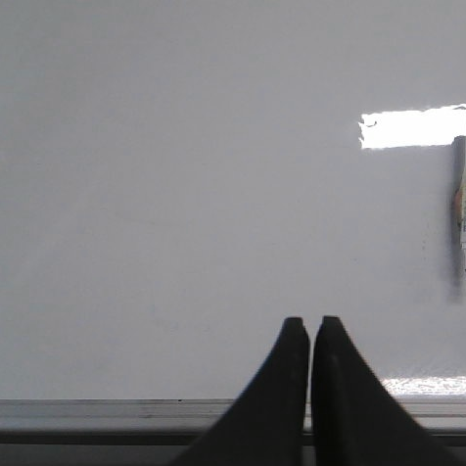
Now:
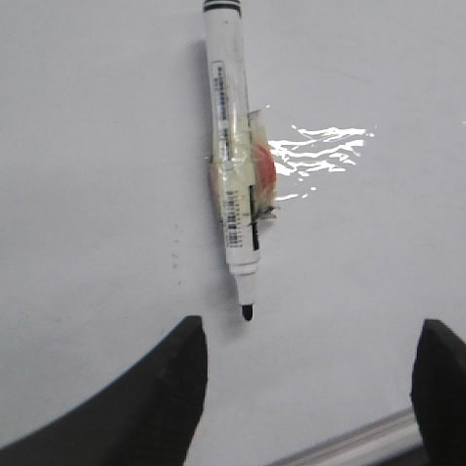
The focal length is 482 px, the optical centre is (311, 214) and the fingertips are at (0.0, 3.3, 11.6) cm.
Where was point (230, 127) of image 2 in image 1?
out of view
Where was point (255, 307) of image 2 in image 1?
out of view
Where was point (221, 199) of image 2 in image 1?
[463, 206]
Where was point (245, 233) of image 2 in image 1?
out of view
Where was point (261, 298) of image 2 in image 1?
out of view
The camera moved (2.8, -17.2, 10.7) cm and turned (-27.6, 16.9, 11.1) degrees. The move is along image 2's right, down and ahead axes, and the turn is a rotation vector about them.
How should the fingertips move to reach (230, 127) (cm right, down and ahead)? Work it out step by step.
Match in image 1: out of view, so can't triangulate
Depth by eye ~ 20.0 cm
Right of the camera = (x - centre x) * depth / focal length = (230 - 311) * 20.0 / 482 = -3.4 cm
Down from the camera = (y - centre y) * depth / focal length = (127 - 214) * 20.0 / 482 = -3.6 cm
From the fingertips = (right, down, depth) - fingertips = (-3.4, -3.6, 20.0) - (0.0, 3.3, 11.6) = (-3.4, -6.9, 8.4) cm
Between the fingers? no
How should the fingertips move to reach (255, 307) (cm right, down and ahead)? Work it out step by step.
Match in image 1: out of view, so can't triangulate
Depth by eye ~ 23.0 cm
Right of the camera = (x - centre x) * depth / focal length = (255 - 311) * 23.0 / 482 = -2.7 cm
Down from the camera = (y - centre y) * depth / focal length = (307 - 214) * 23.0 / 482 = 4.4 cm
From the fingertips = (right, down, depth) - fingertips = (-2.7, 4.4, 23.0) - (0.0, 3.3, 11.6) = (-2.7, 1.1, 11.4) cm
Between the fingers? no
